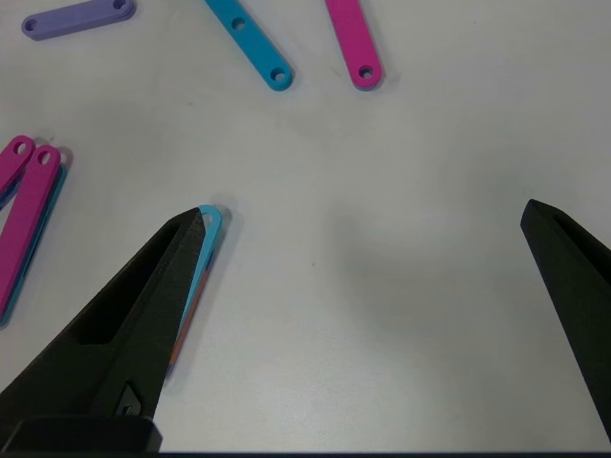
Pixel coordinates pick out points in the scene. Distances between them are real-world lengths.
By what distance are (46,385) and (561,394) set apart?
0.772 ft

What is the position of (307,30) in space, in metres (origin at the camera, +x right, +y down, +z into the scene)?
(0.002, -0.136, 0.285)

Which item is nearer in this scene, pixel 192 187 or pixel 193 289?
pixel 193 289

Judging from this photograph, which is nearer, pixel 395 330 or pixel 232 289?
pixel 395 330

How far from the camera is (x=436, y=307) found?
9.12 inches

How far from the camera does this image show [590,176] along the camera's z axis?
0.755ft

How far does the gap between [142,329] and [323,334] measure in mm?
167

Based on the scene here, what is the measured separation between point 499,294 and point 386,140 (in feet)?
0.373

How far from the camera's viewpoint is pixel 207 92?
290mm

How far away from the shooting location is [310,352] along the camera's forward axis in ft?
0.788

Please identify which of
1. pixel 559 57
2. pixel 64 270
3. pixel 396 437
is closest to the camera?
pixel 396 437

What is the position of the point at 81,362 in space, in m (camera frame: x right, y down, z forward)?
(-0.039, 0.023, 0.074)

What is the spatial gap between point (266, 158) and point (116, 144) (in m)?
0.109

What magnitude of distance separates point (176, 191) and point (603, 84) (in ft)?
0.903

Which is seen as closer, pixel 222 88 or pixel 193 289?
pixel 193 289

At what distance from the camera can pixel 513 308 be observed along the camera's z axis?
0.223 meters

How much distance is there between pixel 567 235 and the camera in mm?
99

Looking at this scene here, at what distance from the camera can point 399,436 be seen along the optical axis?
221mm

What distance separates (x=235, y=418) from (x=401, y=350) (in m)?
0.104

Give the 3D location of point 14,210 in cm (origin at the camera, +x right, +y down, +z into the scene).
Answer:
(-19.2, -1.2, 28.5)

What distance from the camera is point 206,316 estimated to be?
10.11 inches

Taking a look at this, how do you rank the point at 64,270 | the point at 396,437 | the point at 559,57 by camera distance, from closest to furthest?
1. the point at 396,437
2. the point at 559,57
3. the point at 64,270

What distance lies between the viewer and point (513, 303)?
224 millimetres
